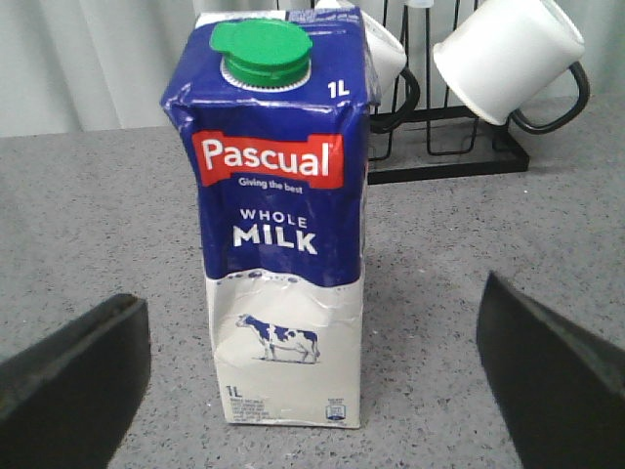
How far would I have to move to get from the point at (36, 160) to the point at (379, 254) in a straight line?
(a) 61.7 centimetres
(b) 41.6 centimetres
b

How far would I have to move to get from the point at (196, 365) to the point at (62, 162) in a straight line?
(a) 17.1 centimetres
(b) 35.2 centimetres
b

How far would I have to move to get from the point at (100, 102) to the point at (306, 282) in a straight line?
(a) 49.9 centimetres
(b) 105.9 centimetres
a

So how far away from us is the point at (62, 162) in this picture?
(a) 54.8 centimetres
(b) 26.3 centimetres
a

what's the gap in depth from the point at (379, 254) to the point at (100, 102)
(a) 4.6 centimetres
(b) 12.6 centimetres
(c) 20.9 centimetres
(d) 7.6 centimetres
c

